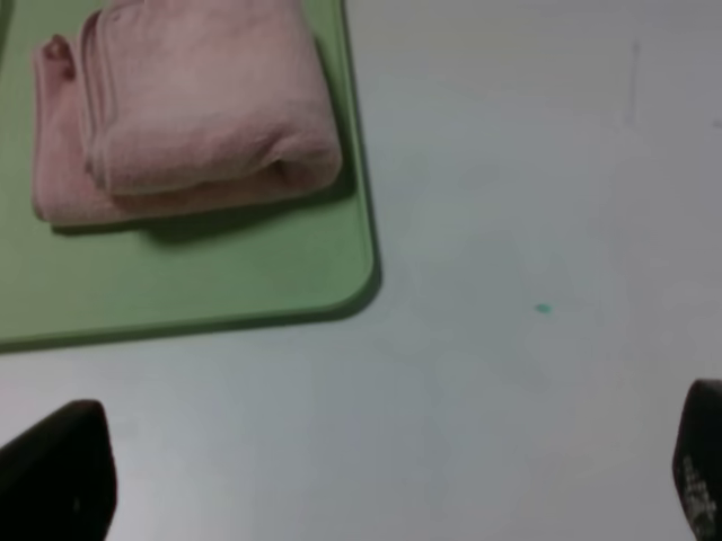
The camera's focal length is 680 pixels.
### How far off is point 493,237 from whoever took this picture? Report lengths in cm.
43.4 cm.

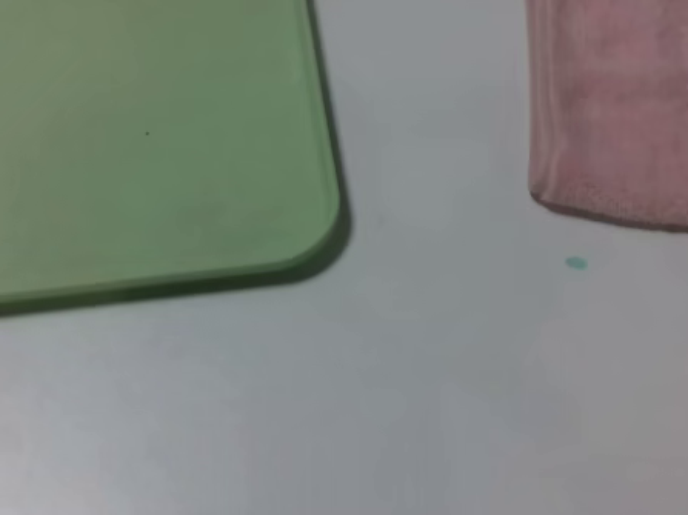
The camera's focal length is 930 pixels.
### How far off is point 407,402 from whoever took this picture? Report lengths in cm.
37.6 cm.

